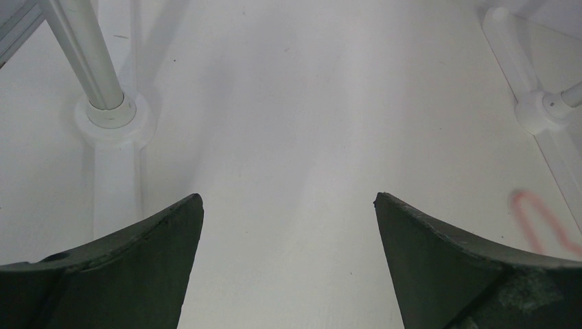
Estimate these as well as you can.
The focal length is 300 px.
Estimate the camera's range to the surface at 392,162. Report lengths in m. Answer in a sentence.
The estimated depth of the surface at 392,162 from the camera is 0.321m.
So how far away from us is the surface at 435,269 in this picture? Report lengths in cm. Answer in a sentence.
Seen from the camera, the surface at 435,269 lies at a depth of 8.8cm.
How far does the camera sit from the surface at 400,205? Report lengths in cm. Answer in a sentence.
The camera sees the surface at 400,205 at a depth of 11.9cm.
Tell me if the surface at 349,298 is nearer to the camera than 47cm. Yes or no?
yes
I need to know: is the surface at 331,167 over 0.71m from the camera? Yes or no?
no
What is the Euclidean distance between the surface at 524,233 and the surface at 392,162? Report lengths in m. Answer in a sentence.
A string stretched from the surface at 524,233 to the surface at 392,162 would measure 0.167m.
